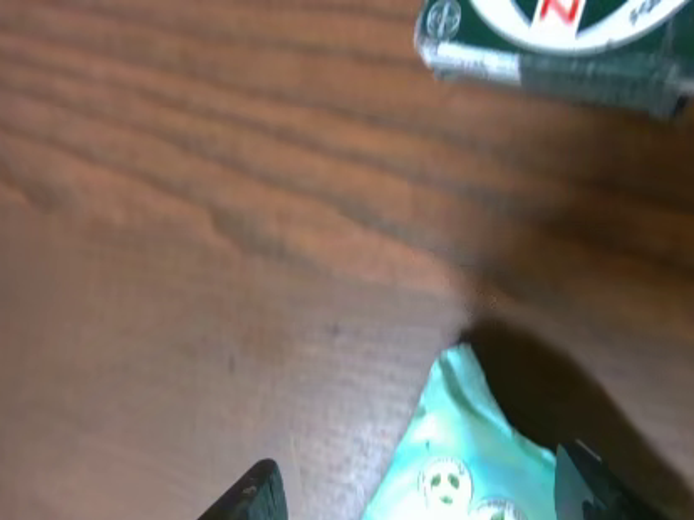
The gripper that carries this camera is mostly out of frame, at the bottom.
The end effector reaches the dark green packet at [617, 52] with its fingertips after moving 4.5 cm to the right, 7.1 cm up and 5.2 cm forward.
